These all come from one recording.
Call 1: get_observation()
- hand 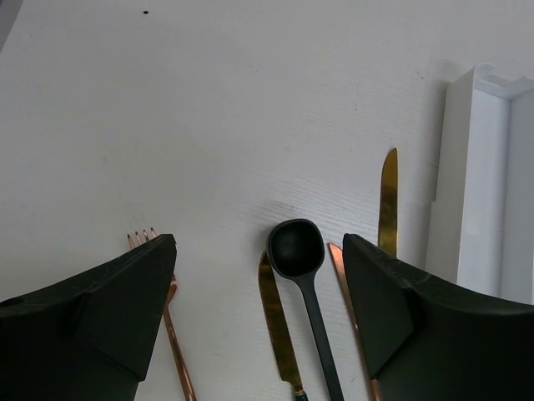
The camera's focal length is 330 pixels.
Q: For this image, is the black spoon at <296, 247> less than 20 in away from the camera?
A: Yes.
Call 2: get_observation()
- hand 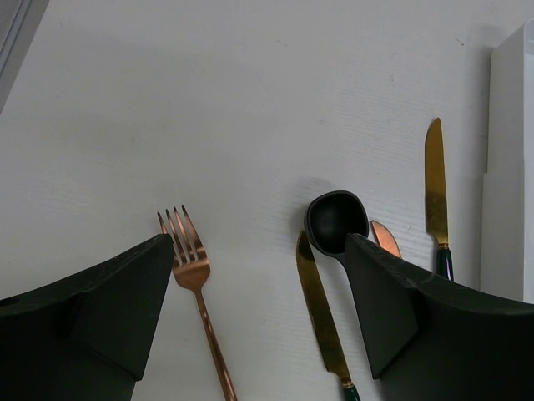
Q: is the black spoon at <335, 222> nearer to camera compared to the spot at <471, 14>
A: Yes.
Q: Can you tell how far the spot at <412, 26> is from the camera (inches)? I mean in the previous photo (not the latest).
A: About 14 in.
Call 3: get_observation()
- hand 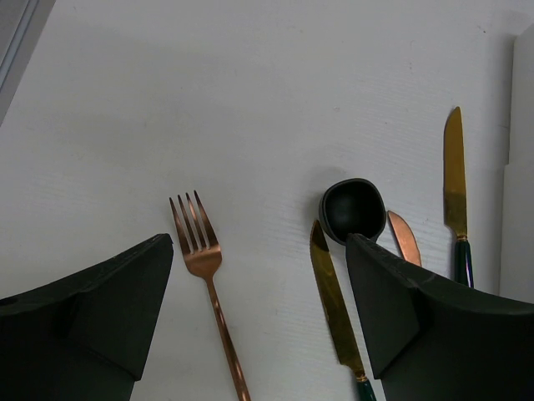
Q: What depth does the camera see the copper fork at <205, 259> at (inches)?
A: About 9 in.
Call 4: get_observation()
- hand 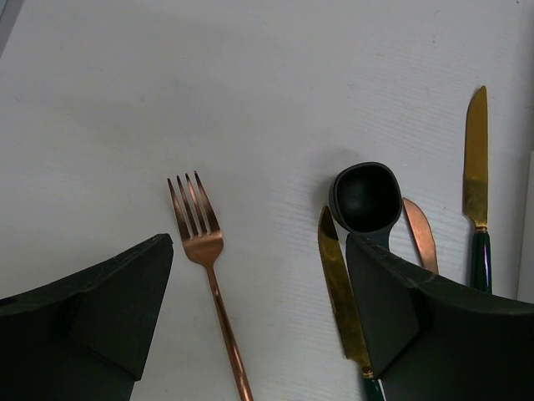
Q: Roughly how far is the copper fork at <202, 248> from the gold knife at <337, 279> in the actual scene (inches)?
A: About 4 in.
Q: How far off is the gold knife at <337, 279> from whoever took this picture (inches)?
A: About 9 in.
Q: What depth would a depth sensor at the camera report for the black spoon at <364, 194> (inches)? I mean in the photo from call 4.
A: About 9 in.
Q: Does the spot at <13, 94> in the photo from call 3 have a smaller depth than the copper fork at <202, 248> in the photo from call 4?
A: No.
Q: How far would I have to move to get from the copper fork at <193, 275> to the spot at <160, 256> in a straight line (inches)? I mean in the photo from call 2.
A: About 4 in.
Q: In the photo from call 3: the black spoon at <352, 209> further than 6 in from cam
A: Yes.
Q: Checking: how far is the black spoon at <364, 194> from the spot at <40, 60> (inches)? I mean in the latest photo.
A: About 10 in.
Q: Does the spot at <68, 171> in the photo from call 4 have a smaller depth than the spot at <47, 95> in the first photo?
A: Yes.
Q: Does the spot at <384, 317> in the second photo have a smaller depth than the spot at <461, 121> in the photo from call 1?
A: Yes.
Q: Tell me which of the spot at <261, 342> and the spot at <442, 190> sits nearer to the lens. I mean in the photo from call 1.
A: The spot at <261, 342>.
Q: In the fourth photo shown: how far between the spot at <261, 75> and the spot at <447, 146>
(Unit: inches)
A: About 6 in.
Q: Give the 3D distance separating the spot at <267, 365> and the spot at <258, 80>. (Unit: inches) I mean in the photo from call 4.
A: About 8 in.
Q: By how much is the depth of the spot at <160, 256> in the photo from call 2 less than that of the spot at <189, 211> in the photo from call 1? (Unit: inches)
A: 5 in.
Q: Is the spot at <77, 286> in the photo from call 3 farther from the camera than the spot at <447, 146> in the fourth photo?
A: No.
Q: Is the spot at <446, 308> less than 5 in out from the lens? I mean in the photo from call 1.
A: Yes.
